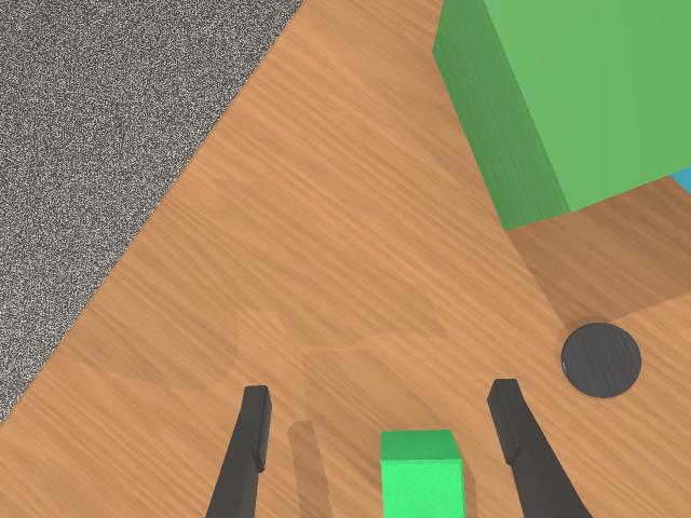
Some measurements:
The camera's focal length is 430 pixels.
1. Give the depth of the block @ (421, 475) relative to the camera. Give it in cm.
12.2 cm
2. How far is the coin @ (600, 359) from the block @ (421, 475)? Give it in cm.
6.9 cm
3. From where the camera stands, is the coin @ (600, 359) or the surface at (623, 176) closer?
the surface at (623, 176)
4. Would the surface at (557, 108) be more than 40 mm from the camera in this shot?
yep
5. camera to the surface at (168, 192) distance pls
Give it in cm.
15.4 cm
